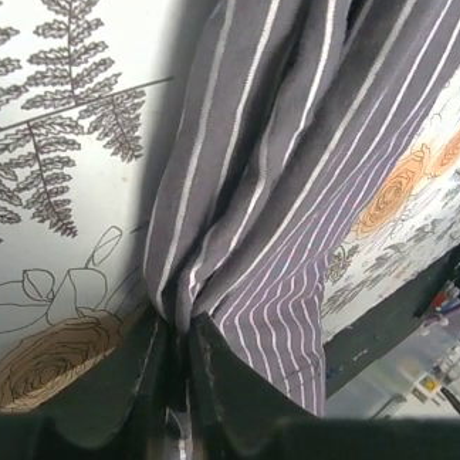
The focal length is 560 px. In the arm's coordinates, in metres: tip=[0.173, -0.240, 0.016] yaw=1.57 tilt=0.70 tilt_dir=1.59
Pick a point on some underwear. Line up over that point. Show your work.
Underwear: at (347, 118)
Going straight down, the gripper lands at: (165, 307)
Error right in the picture: about 0.036 m
Error up in the picture: about 0.055 m
Picture right, in the arm's axes = (cos(yaw), sin(yaw)) = (cos(1.57), sin(1.57)) = (0.001, 1.000)
Picture up, in the arm's axes = (-sin(yaw), cos(yaw)) = (-1.000, 0.001)
Move = error right * picture right + error up * picture up = 0.036 * (0.001, 1.000) + 0.055 * (-1.000, 0.001) = (-0.055, 0.036) m
Target = tip + move = (0.173, -0.240) + (-0.055, 0.036) = (0.118, -0.204) m
Distance to move = sqrt((-0.055)^2 + 0.036^2) = 0.066 m
Lined up to begin with (within 0.02 m)? 0.066 >= 0.02, so no
